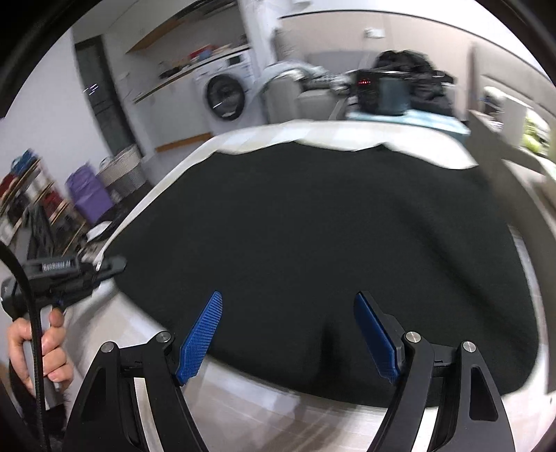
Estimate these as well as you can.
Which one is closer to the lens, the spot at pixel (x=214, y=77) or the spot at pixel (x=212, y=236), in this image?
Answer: the spot at pixel (x=212, y=236)
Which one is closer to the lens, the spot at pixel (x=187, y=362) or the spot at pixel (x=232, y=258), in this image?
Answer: the spot at pixel (x=187, y=362)
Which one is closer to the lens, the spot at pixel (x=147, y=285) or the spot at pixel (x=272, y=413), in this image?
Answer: the spot at pixel (x=272, y=413)
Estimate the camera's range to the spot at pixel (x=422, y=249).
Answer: 201 mm
